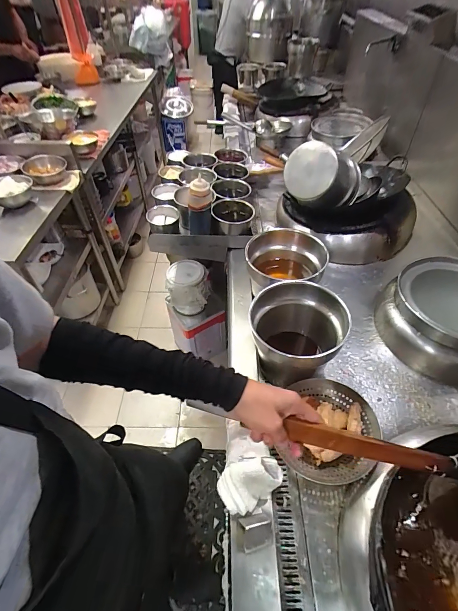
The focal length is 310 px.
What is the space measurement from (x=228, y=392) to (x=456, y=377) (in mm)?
732

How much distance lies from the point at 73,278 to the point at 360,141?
1442mm

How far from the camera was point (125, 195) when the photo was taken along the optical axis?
2.384 m

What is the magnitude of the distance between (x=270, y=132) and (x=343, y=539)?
184.9cm

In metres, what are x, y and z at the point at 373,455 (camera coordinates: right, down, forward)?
(0.215, 0.223, 0.465)

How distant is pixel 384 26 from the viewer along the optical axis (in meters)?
1.309

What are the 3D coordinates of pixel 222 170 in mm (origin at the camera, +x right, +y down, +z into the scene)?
(-28, -611, 1412)

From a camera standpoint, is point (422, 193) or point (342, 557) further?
point (422, 193)

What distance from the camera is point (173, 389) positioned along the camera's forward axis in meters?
0.429

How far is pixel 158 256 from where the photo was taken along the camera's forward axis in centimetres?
227.7

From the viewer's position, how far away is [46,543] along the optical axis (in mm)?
254

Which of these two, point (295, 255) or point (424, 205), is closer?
point (295, 255)

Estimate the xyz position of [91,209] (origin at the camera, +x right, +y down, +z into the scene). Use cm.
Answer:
(-73.9, -51.6, 167.9)

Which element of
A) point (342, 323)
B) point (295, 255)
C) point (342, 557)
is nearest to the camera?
point (342, 557)

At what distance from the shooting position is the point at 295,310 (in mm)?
851

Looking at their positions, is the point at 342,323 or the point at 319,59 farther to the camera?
the point at 319,59

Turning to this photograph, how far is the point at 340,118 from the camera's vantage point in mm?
1625

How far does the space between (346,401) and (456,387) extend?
337mm

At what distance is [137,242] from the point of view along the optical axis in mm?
2372

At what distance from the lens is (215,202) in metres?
1.151

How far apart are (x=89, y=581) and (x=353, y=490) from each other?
542 millimetres

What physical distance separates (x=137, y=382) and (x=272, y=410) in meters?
0.187

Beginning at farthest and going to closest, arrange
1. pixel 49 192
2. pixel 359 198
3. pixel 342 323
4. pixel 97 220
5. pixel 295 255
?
pixel 97 220, pixel 49 192, pixel 359 198, pixel 295 255, pixel 342 323
